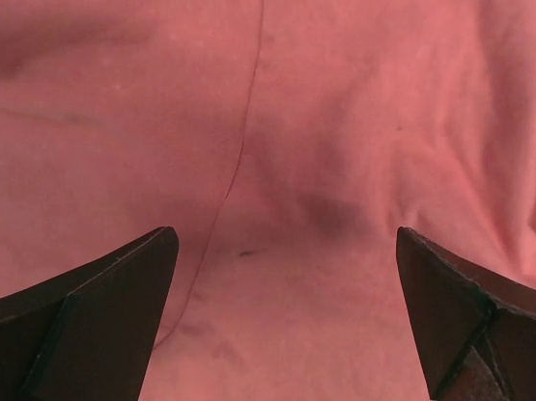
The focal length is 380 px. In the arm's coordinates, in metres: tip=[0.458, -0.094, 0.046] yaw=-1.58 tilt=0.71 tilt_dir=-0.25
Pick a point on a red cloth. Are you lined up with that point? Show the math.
Red cloth: at (283, 99)
Spot straight below the gripper: (274, 215)
Error right in the image ≈ 0.004 m
Error up in the image ≈ 0.053 m
Image right, in the arm's axes = (cos(yaw), sin(yaw)) = (cos(-1.58), sin(-1.58)) = (-0.009, -1.000)
Image up, in the arm's axes = (-sin(yaw), cos(yaw)) = (1.000, -0.009)
Move = error right × image right + error up × image up = 0.004 × (-0.009, -1.000) + 0.053 × (1.000, -0.009) = (0.053, -0.004) m
New position = tip + move = (0.458, -0.094) + (0.053, -0.004) = (0.511, -0.098) m
Distance to move = √(0.053² + (-0.004)²) = 0.053 m
Lined up (within 0.02 m)? 0.053 ≥ 0.02, so no
